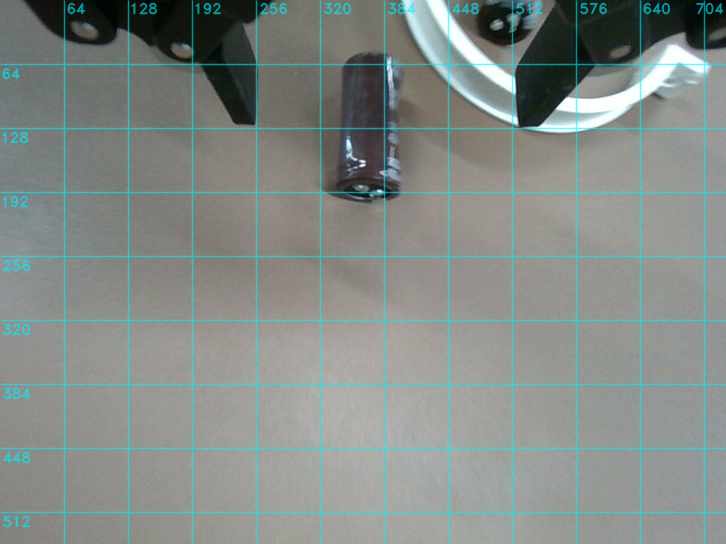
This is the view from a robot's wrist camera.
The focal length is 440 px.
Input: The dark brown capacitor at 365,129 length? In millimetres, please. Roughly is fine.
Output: 65 mm
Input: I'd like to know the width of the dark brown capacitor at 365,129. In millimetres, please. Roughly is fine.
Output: 26 mm
